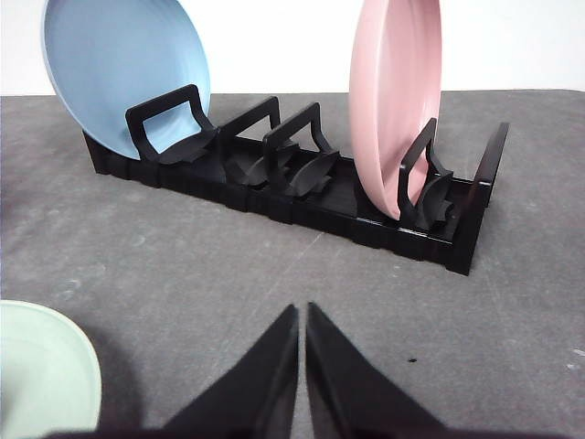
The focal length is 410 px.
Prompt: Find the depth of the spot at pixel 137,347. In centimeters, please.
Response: Looking through the camera, the spot at pixel 137,347 is about 26.3 cm away.

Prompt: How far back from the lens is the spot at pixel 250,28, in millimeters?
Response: Along the camera's viewing axis, the spot at pixel 250,28 is 650 mm out.

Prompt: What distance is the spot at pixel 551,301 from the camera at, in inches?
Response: The spot at pixel 551,301 has a depth from the camera of 11.4 in.

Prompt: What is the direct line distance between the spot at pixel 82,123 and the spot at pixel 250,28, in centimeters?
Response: The distance from the spot at pixel 82,123 to the spot at pixel 250,28 is 35.6 cm.

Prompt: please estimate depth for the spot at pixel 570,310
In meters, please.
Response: The depth of the spot at pixel 570,310 is 0.281 m.

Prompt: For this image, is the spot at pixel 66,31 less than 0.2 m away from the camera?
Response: No

